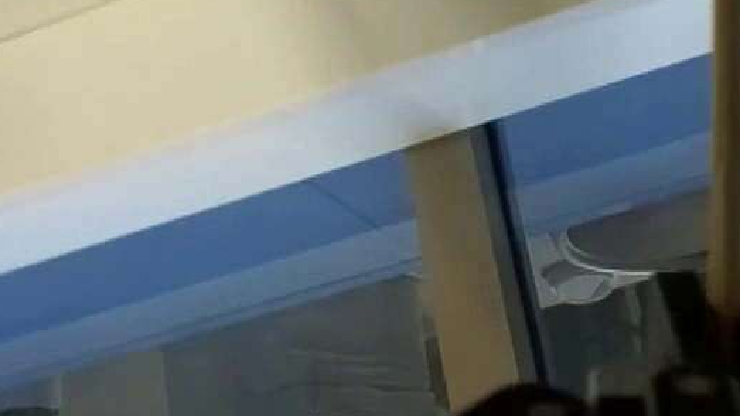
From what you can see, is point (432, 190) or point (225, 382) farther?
point (225, 382)

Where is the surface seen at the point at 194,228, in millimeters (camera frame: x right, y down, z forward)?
(-124, 15, 773)

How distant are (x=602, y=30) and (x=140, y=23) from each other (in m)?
0.272

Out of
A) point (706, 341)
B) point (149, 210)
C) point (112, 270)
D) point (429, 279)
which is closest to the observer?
point (706, 341)

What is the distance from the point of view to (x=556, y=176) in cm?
74.8

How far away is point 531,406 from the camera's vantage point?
0.384 ft

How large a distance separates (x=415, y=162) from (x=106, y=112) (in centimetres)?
18.4

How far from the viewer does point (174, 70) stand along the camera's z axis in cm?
62.3

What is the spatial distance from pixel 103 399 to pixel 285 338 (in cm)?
30.5

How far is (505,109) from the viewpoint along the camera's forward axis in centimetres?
62.6

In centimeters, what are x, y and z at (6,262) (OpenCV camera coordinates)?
(-23.9, 3.7, 73.4)

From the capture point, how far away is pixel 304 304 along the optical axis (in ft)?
3.026

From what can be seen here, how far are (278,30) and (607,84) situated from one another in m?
0.197

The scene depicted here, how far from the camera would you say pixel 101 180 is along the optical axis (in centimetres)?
63.8

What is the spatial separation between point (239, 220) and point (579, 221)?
25.9cm

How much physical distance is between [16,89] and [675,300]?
57.6cm

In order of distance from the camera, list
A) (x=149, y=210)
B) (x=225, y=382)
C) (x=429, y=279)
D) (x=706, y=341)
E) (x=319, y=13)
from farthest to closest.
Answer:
(x=225, y=382), (x=149, y=210), (x=429, y=279), (x=319, y=13), (x=706, y=341)

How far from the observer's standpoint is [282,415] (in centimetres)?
106.0

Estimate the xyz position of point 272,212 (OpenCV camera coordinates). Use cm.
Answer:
(-6.7, 0.4, 75.9)

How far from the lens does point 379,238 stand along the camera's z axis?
809 mm

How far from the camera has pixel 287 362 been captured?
3.425 feet

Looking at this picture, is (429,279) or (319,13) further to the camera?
(429,279)
